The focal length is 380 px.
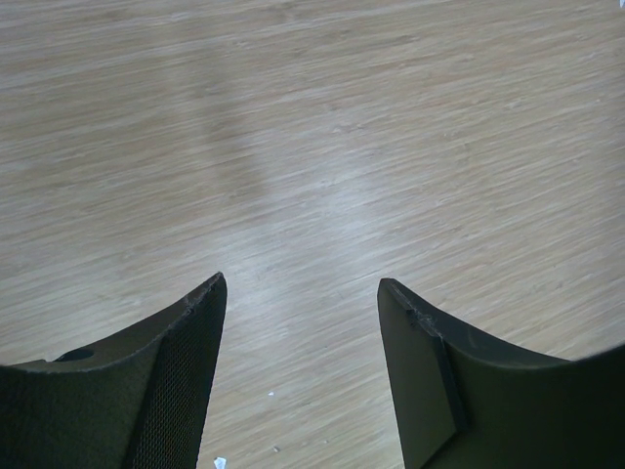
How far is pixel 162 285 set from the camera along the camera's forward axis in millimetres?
263

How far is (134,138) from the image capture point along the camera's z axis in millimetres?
237

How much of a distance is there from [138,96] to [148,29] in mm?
39

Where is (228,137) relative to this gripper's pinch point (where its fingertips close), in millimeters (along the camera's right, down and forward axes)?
(-54, -85, 106)

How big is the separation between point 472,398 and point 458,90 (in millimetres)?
292

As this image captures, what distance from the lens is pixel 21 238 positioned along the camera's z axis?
0.752 feet

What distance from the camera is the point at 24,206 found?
0.742ft

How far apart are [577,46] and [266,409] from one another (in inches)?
16.19

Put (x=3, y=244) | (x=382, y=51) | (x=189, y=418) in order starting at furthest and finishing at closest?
(x=382, y=51)
(x=3, y=244)
(x=189, y=418)

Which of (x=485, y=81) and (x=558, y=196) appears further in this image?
(x=558, y=196)

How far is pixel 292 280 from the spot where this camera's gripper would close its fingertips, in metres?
0.146

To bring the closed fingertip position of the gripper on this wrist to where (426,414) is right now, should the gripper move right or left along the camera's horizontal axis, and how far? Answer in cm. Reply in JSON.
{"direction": "right", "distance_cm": 3.1}

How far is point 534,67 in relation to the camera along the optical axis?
1.062 feet

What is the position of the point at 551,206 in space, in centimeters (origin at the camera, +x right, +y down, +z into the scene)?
(22.9, -2.9, 36.5)

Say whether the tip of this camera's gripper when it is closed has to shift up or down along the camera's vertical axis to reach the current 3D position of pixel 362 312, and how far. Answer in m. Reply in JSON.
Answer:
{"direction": "down", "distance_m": 0.045}

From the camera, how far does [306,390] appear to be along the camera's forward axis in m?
0.320

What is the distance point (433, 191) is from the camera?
317mm

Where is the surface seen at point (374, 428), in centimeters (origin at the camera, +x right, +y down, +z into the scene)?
(5.7, 17.8, 35.3)

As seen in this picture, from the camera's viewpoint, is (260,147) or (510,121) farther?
(510,121)

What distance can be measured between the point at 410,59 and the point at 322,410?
0.294 m

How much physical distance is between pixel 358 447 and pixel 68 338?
0.855 ft

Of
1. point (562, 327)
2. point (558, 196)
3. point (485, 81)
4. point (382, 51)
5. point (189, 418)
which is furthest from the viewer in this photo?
point (562, 327)

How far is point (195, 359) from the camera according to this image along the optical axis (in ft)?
0.351

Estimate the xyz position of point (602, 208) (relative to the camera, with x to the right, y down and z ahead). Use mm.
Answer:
(296, -29, 389)

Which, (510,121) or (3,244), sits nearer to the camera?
(3,244)

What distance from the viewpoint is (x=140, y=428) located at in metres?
0.072

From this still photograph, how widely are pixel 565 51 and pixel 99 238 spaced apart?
40.2 cm
